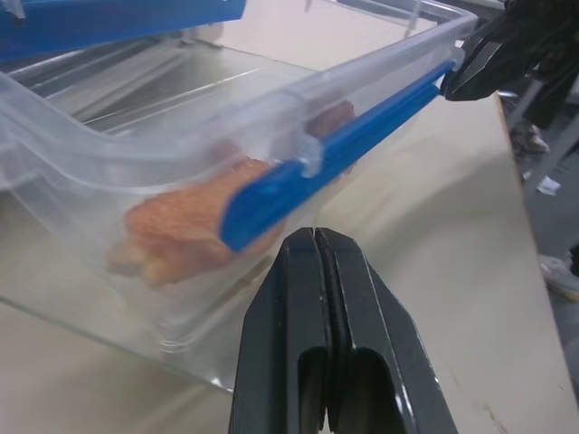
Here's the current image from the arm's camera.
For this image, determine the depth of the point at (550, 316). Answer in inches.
7.2 in
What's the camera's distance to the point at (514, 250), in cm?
21.4 cm
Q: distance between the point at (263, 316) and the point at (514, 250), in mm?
206 mm
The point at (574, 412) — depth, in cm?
14.8 cm
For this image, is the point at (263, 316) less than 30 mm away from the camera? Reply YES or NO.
NO
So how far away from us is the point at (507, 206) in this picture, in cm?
24.1 cm
